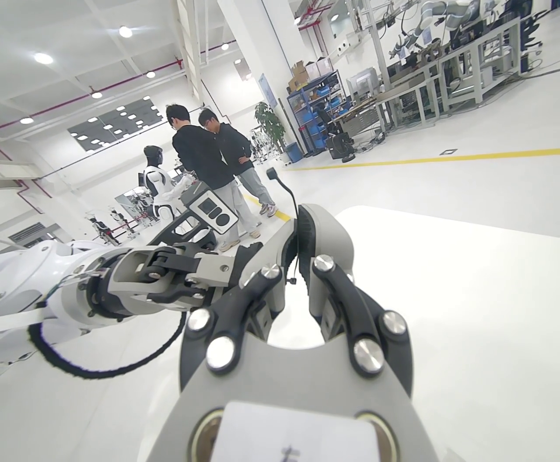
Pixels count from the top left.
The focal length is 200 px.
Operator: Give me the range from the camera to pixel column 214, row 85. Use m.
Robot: 5.86 m from the camera.
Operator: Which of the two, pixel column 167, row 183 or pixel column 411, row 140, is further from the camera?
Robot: I'd go with pixel column 411, row 140.
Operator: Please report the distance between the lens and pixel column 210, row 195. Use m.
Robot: 0.24 m, roughly.
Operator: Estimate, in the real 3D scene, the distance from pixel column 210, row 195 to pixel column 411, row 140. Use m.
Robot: Around 3.44 m.
